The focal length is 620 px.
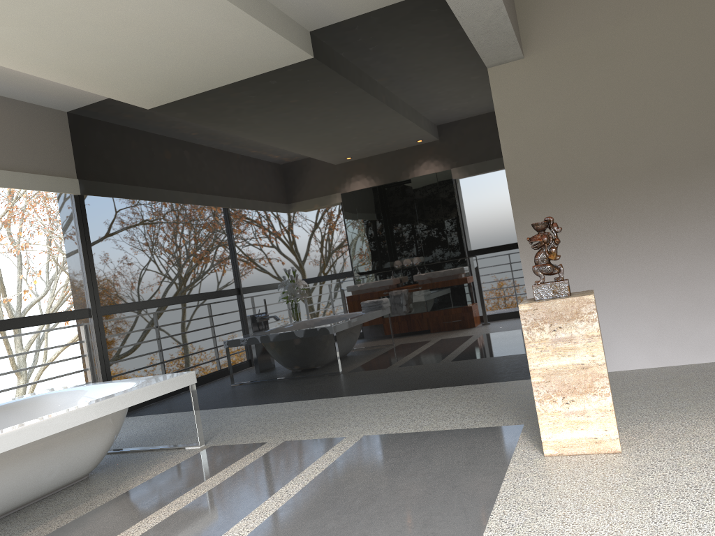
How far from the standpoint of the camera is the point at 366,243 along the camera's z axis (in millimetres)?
4958

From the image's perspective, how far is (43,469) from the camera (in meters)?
3.31

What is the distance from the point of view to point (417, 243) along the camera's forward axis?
4812 mm

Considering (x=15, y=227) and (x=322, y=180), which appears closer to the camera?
(x=322, y=180)

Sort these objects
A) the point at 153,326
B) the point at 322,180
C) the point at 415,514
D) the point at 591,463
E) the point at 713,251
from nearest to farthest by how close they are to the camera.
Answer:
the point at 415,514, the point at 591,463, the point at 713,251, the point at 322,180, the point at 153,326

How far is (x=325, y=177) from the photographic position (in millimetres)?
5071

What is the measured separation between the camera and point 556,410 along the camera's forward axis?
2.77 metres

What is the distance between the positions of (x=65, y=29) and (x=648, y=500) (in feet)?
13.3

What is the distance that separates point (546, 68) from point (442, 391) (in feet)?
8.10

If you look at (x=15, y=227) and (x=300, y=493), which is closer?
(x=300, y=493)

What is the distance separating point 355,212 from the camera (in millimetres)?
4988

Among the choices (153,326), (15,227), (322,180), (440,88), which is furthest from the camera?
(15,227)

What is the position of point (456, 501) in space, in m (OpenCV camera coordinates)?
(0.39, 0.95, 2.45)

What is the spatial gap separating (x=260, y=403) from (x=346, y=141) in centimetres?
235

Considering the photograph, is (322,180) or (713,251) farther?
(322,180)

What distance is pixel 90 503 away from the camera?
325 centimetres

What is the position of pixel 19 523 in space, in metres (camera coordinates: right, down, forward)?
(-1.70, 1.32, 3.12)

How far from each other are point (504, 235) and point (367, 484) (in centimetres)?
237

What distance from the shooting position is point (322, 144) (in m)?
5.07

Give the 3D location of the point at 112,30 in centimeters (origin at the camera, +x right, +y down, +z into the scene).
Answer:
(-159, -150, 401)

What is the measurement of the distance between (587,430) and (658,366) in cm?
184

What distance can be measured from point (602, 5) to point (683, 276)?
6.36ft

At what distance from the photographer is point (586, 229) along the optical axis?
14.3 ft
